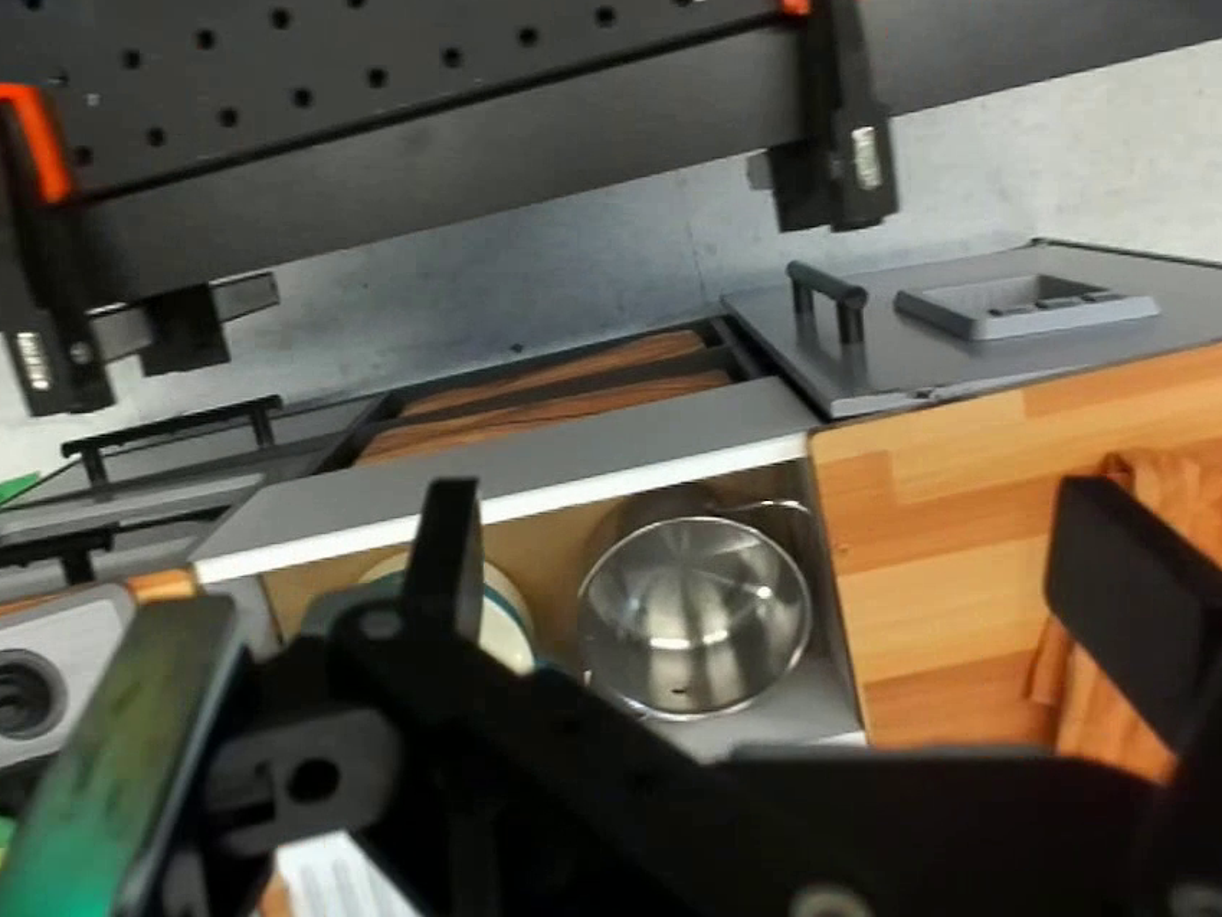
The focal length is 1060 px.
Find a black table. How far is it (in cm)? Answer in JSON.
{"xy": [543, 125], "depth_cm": 37.4}
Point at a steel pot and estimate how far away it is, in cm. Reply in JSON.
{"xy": [693, 615], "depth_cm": 62.1}
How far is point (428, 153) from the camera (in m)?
0.377
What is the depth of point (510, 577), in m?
0.634
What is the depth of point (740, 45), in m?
0.368
